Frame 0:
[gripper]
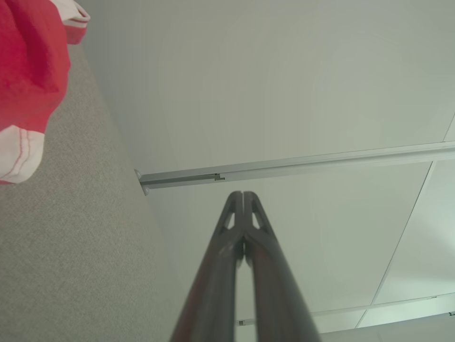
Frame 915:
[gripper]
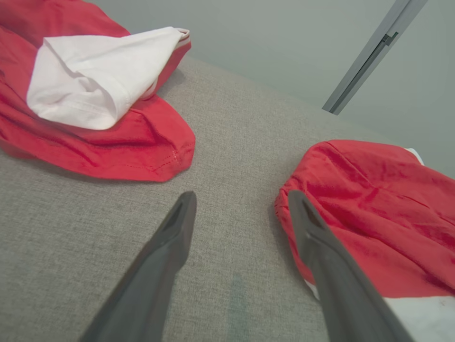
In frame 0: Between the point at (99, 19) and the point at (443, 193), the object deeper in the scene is the point at (443, 193).
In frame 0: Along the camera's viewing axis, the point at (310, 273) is 108.1 cm out.
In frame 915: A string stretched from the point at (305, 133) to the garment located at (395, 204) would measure 14.1 cm.
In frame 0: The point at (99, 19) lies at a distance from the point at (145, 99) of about 18.4 cm.
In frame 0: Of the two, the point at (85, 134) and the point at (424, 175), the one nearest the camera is the point at (85, 134).
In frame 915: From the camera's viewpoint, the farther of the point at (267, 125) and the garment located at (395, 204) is the point at (267, 125).
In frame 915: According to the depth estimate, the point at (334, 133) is 33.8 cm from the camera.
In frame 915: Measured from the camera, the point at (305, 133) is 30.5 cm away.
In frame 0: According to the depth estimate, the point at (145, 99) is 61.6 cm from the camera.
